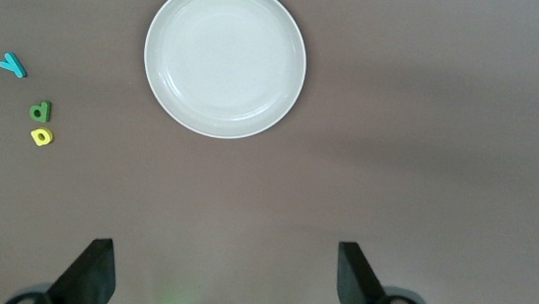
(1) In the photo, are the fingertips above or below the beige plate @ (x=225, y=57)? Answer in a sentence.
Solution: The fingertips appear below the beige plate @ (x=225, y=57) in the photo.
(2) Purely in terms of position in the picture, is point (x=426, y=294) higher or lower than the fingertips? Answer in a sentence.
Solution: In the picture, point (x=426, y=294) appears lower than the fingertips.
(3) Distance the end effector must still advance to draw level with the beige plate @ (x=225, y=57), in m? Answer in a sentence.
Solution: Measured along the approach axis, the fingertips are short of the beige plate @ (x=225, y=57) by 0.34m.
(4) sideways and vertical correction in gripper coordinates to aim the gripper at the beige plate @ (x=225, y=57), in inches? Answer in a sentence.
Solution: The sideways and vertical offset from the gripper's axis to the beige plate @ (x=225, y=57) is 1in to the left and 4in up.
